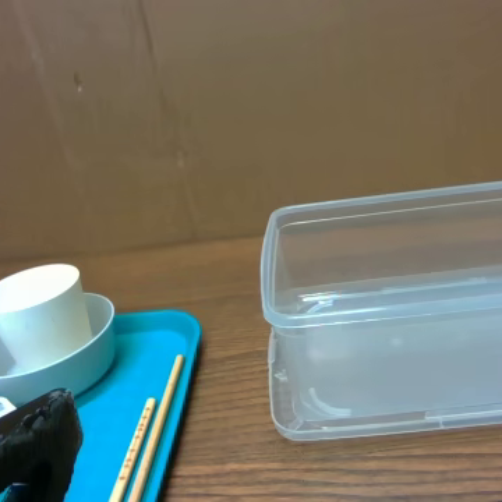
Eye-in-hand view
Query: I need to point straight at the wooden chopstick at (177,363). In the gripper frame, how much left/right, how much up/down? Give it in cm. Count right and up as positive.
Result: -10.1, -18.1
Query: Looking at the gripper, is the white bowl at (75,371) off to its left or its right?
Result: left
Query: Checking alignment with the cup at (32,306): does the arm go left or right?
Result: left
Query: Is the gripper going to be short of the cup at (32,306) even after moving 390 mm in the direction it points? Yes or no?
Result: No
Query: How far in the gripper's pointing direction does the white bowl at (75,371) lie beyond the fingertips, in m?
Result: 0.212
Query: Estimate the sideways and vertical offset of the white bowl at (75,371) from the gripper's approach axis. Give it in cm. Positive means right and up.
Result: -17.4, -16.6
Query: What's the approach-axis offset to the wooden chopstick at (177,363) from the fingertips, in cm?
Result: 24.2
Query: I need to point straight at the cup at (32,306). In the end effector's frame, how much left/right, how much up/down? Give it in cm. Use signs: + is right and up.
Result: -19.7, -10.8
